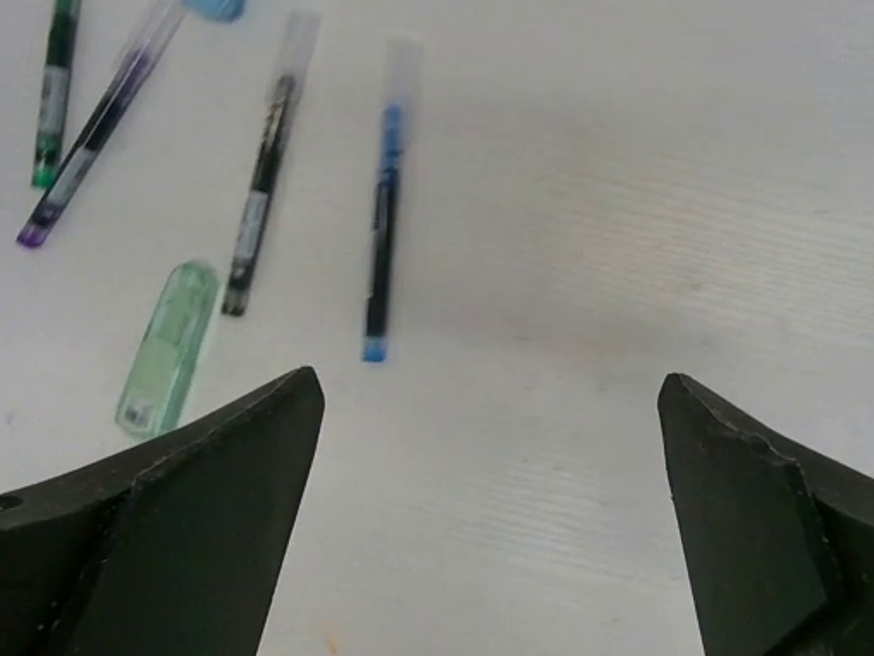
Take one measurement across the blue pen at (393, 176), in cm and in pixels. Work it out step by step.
Actual size ≈ 14.4 cm
Endpoints: (377, 362), (405, 40)
Size in pixels = √((405 - 377)² + (362 - 40)²) = 323 px
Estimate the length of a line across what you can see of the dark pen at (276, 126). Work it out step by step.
Actual size ≈ 14.3 cm
Endpoints: (228, 314), (306, 12)
Size in pixels = √((306 - 228)² + (314 - 12)²) = 312 px
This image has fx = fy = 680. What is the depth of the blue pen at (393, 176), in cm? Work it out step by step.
Depth = focal length · actual size / size in pixels = 680 · 14.4 / 323 = 30.3 cm
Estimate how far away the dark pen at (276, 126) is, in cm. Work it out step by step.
Depth = focal length · actual size / size in pixels = 680 · 14.3 / 312 = 31.2 cm
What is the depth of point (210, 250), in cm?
31.7
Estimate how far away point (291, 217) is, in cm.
31.0
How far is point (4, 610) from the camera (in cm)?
5.9
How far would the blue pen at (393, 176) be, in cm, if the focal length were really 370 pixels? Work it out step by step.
Depth = focal length · actual size / size in pixels = 370 · 14.4 / 323 = 16.5 cm
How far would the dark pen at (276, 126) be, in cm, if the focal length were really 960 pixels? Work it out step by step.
Depth = focal length · actual size / size in pixels = 960 · 14.3 / 312 = 44.0 cm
